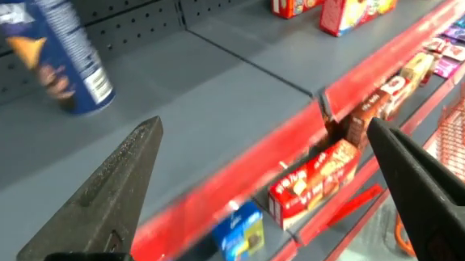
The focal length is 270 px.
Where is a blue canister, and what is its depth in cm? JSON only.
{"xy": [66, 48], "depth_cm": 26.9}
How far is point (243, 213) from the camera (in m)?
0.525
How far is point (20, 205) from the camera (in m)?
0.243
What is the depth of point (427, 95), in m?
0.877
